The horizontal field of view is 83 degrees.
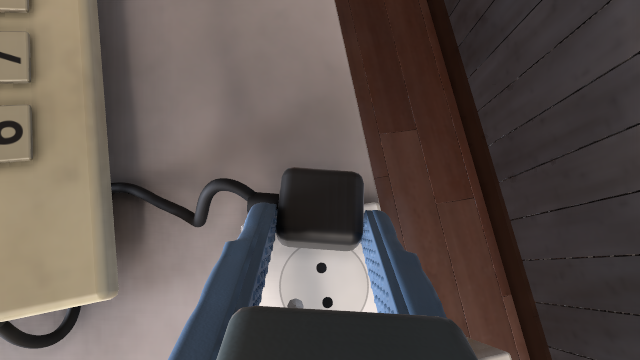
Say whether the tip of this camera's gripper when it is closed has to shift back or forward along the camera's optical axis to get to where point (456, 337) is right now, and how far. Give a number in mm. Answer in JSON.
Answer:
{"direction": "back", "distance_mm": 122}

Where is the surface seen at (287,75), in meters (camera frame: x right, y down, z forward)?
(-0.022, -0.071, 0.245)

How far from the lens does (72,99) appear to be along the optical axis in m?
0.179

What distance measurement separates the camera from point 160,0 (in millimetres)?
251

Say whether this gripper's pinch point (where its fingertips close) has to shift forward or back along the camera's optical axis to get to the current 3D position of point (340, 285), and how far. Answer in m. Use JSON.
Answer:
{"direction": "forward", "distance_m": 0.035}

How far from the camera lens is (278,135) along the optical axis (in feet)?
0.768

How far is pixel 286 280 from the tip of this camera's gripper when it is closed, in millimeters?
52

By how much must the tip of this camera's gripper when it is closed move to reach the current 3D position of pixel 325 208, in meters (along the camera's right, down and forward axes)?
(0.003, -0.007, -0.006)

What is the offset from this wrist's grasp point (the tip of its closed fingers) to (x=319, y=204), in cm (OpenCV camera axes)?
(0.0, -0.9, -0.6)

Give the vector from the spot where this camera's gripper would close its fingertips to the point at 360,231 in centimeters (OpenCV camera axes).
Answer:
(1.8, 0.3, -0.8)

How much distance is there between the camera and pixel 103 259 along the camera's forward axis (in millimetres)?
166

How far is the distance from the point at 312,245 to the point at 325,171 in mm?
35

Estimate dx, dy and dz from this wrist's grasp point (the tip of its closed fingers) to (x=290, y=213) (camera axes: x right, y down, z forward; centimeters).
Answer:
(-1.3, -0.5, -0.8)

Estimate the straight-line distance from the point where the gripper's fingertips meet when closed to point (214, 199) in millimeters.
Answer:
84

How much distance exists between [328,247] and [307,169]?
3.8 centimetres

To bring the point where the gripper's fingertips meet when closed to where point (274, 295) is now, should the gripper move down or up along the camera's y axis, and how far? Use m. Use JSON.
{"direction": "down", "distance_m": 0.044}

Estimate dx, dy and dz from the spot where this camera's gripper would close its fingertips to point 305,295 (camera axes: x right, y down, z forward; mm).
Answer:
(-8, 44, 32)

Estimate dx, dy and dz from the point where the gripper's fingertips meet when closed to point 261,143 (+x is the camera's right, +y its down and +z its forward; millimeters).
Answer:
(-37, -44, 64)

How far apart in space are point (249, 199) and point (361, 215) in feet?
0.170

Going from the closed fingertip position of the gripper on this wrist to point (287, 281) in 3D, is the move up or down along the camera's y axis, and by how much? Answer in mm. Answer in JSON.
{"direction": "down", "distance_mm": 37}
